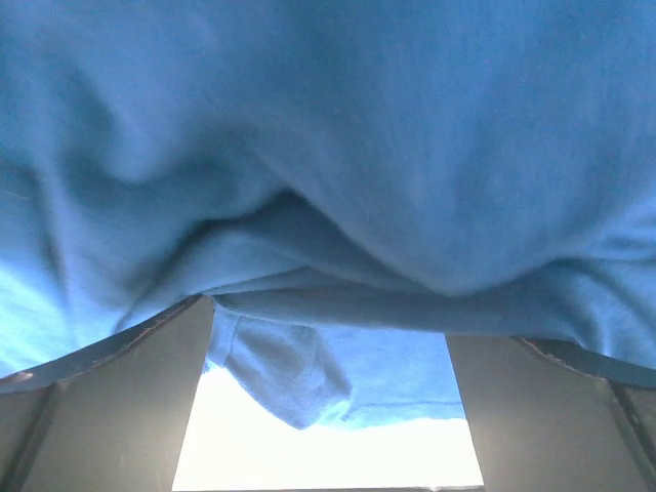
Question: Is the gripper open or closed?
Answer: The gripper is open, with a wide gap between its jaws.

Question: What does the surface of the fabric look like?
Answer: It is plain and soft-looking, with folds and creases.

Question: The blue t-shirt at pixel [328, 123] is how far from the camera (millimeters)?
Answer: about 87 mm

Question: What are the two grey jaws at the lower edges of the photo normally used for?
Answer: They are used for gripping and holding things.

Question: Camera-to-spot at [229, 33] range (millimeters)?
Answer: about 78 mm

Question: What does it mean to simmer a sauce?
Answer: Cook it gently just below boiling

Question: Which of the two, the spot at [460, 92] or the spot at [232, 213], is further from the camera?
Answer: the spot at [232, 213]

